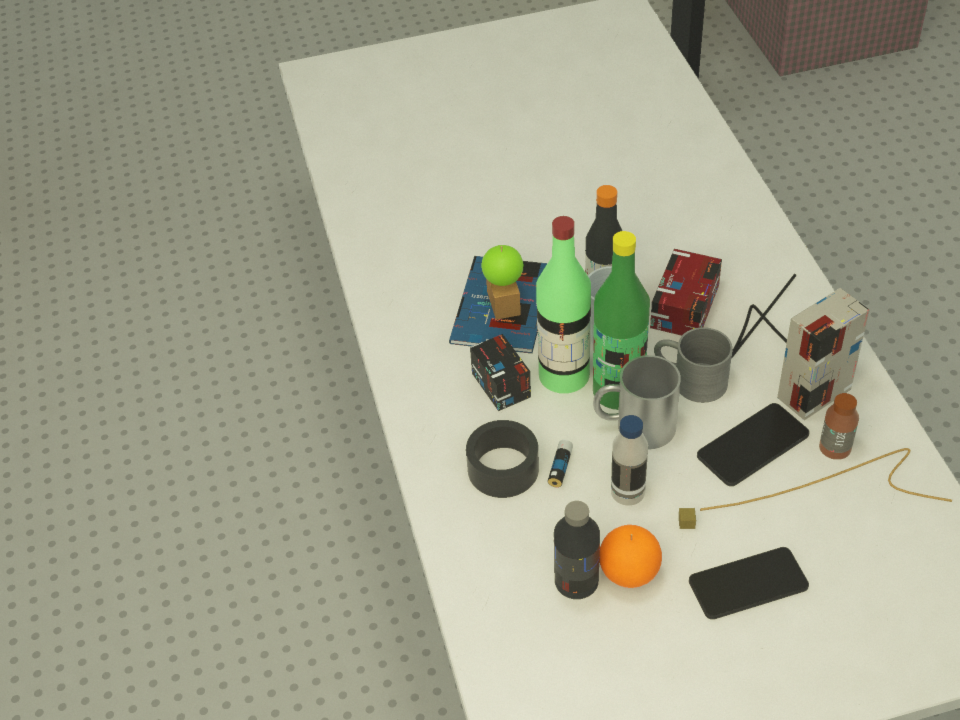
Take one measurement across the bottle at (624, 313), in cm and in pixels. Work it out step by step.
True span ≈ 7.3 cm
Edges: (594, 313), (648, 314)
Apparent span = √((648 - 594)² + (314 - 313)²) = 54 px
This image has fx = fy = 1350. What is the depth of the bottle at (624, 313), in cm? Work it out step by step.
Depth = focal length · true span / apparent span = 1350 · 7.3 / 54 = 182.5 cm
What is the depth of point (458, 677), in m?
1.68
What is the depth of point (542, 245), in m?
2.20
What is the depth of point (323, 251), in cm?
310.4
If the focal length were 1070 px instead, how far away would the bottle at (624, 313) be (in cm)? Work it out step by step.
Depth = focal length · true span / apparent span = 1070 · 7.3 / 54 = 144.6 cm
